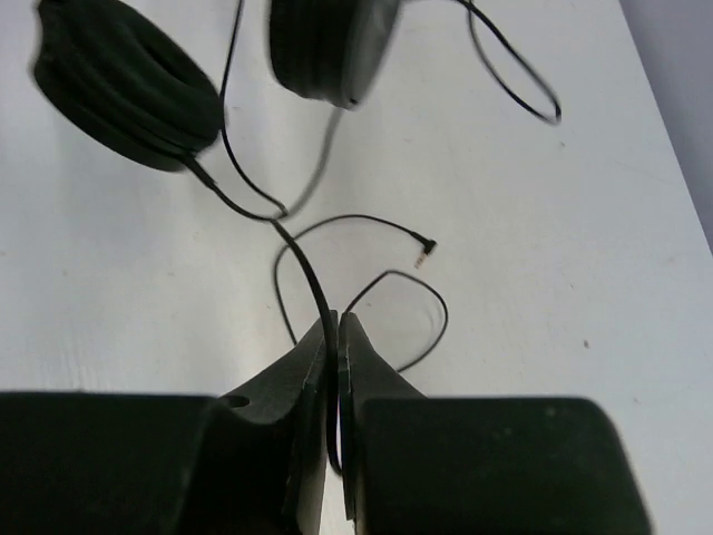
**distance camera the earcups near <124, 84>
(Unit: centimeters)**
15.0 centimeters

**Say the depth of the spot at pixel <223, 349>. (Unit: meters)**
0.309 meters

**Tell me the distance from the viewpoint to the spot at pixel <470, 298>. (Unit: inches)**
15.0 inches

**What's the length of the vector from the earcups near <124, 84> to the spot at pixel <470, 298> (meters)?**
0.306 meters

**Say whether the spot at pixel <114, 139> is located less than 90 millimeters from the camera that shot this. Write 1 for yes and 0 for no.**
0

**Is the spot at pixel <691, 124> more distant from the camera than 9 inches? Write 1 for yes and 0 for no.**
1

